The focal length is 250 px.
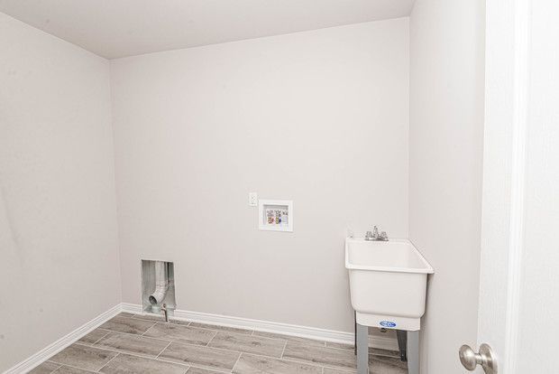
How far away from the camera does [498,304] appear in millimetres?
539

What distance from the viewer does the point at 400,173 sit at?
1914mm

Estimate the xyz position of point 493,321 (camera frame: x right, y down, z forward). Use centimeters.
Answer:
(47, 30, 56)

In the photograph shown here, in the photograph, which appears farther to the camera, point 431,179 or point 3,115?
point 3,115

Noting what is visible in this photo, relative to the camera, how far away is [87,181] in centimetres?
227

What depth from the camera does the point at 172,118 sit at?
2.34 meters

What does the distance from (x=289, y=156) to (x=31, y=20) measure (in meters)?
2.11

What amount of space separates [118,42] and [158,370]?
8.55 feet

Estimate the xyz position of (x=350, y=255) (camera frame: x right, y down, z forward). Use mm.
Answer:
(509, 490, 1812)

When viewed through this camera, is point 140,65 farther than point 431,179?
Yes

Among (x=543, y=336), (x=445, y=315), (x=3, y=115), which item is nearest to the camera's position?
(x=543, y=336)

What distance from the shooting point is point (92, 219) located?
2309 millimetres

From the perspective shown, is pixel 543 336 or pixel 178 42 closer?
pixel 543 336

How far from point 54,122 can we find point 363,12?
2.51m

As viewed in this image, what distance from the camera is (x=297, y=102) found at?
2.05 m

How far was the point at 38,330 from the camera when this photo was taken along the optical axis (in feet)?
6.21

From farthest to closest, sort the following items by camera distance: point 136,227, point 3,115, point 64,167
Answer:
point 136,227 > point 64,167 > point 3,115

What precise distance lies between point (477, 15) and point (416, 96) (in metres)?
0.84

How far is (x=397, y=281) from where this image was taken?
144cm

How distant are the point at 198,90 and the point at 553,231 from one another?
2.38 metres

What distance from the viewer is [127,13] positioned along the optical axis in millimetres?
1761

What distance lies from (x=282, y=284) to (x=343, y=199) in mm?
896

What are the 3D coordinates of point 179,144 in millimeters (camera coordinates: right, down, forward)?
(-925, -389, 2338)
